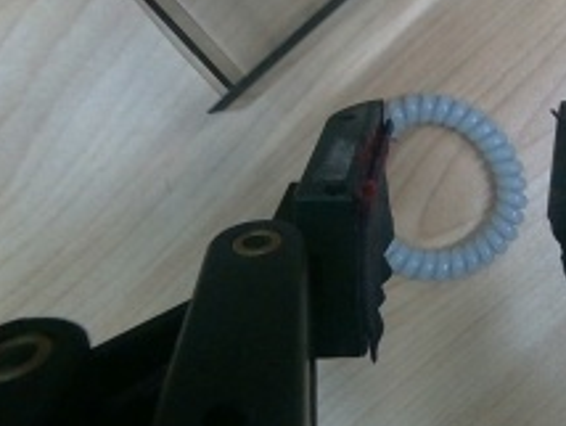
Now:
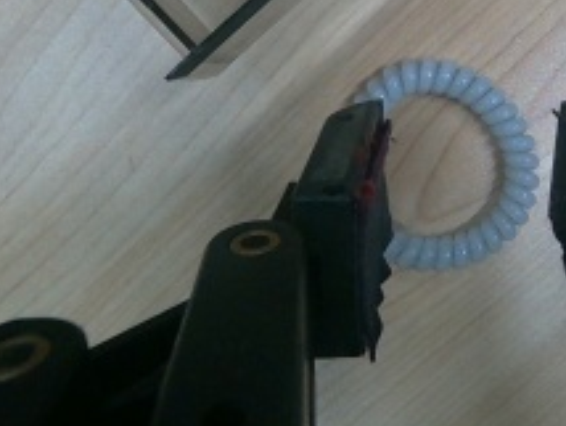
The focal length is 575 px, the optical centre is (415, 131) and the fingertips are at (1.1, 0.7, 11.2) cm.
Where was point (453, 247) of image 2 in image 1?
[450, 260]
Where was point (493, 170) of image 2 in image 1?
[486, 192]
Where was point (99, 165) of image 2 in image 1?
[139, 186]
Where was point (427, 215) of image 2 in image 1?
[427, 232]
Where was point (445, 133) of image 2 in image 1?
[444, 159]
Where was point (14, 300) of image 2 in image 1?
[63, 305]
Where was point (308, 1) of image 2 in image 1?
[325, 42]
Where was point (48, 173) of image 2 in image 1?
[96, 193]
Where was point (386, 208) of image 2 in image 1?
[390, 222]
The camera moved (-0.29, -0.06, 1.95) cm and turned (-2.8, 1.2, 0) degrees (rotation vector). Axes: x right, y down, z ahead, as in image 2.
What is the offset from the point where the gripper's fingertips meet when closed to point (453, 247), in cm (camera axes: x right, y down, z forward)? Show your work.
In image 1: (450, 260)
Lens distortion: small
Corrected for the turn = (450, 260) rotated by (2.8, -1.2, 0) degrees = (438, 231)
Parallax in y = 231 − 247 = -16 px
Pixels from centre = 231 − 131 = 100 px
Depth = (focal length × move down − pixels from centre × move ahead) / parallax = (575 × (-0.06) − 100 × 1.95) / (-16) = (-34.5 − 195) / (-16) = -229.5 / (-16) = 14.3 cm
Right of the camera = (x − centre x) × depth / focal length = (453 − 415) × 14.3 / 575 = 0.9 cm
Down from the camera = (y − centre y) × depth / focal length = (247 − 131) × 14.3 / 575 = 2.9 cm
From the fingertips = (right, down, depth) − fingertips = (0.9, 2.9, 14.3) − (1.1, 0.7, 11.2) = (-0.2, 2.2, 3.1) cm
Between the fingers? no
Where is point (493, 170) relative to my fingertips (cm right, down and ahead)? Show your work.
In image 1: (486, 192)
Lens distortion: small
Corrected for the turn = (486, 192) rotated by (2.8, -1.2, 0) degrees = (474, 164)
Parallax in x = 474 − 493 = -19 px
Pixels from centre = 474 − 415 = 59 px
Depth = (focal length × move right − pixels from centre × move ahead) / parallax = (575 × (-0.29) − 59 × 1.95) / (-19) = (-166.75 − 115.05) / (-19) = -281.8 / (-19) = 14.8 cm
Right of the camera = (x − centre x) × depth / focal length = (493 − 415) × 14.8 / 575 = 2.0 cm
Down from the camera = (y − centre y) × depth / focal length = (170 − 131) × 14.8 / 575 = 1.0 cm
From the fingertips = (right, down, depth) − fingertips = (2.0, 1.0, 14.8) − (1.1, 0.7, 11.2) = (0.9, 0.3, 3.6) cm
Between the fingers? no
